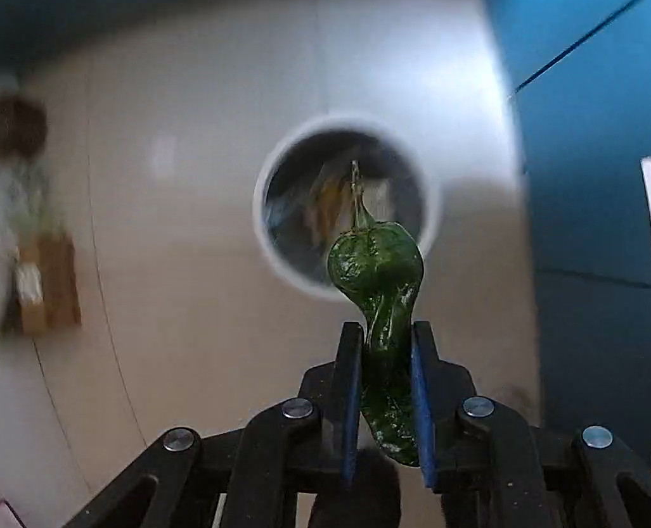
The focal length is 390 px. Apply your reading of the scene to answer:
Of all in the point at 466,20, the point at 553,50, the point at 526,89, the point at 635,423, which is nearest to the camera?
the point at 635,423

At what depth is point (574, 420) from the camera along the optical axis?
559 millimetres

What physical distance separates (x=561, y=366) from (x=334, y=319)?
45.9 centimetres

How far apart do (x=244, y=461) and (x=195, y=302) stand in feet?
2.556

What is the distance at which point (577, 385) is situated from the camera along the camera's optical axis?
1.782 feet

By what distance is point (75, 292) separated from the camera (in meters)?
0.795

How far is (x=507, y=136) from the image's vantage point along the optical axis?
749mm

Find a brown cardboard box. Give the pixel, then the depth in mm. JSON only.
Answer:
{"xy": [54, 285], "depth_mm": 715}

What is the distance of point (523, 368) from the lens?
0.788 metres

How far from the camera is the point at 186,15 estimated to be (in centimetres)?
75.0

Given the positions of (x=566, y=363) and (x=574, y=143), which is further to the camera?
(x=566, y=363)

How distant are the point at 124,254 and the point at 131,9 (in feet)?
1.800

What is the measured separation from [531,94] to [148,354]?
0.943 meters

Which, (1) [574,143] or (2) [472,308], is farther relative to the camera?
(2) [472,308]

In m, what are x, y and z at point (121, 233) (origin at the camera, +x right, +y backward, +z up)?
(-0.467, -0.794, 0.057)

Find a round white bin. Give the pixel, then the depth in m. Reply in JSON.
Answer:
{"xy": [279, 181], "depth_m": 0.547}

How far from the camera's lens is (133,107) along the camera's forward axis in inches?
30.38

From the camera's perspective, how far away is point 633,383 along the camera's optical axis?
382 mm

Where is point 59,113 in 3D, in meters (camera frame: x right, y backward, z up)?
(-0.711, -0.778, 0.360)
